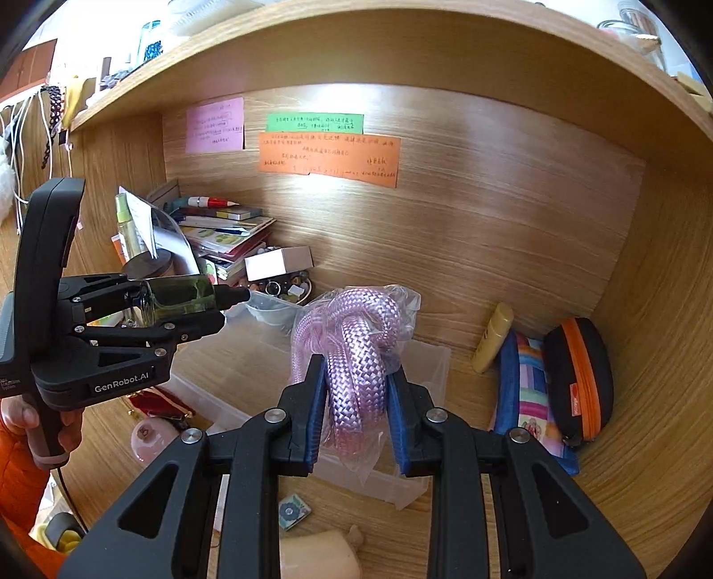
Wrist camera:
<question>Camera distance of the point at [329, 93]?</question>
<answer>27.3 centimetres</answer>
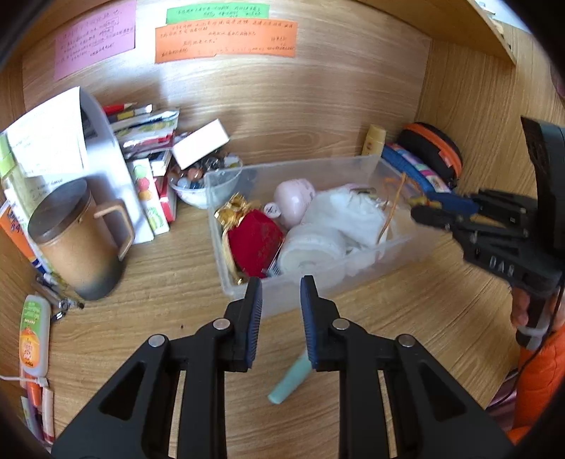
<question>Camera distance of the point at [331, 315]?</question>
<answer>8.8 centimetres</answer>
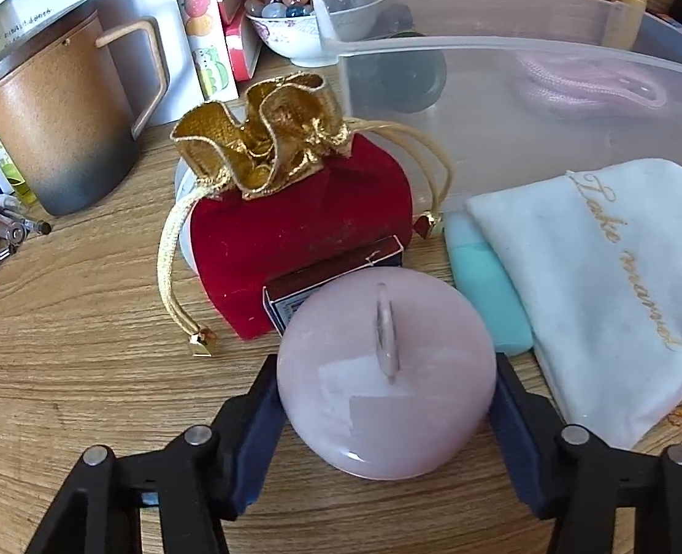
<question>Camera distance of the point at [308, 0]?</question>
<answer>21.0 centimetres</answer>
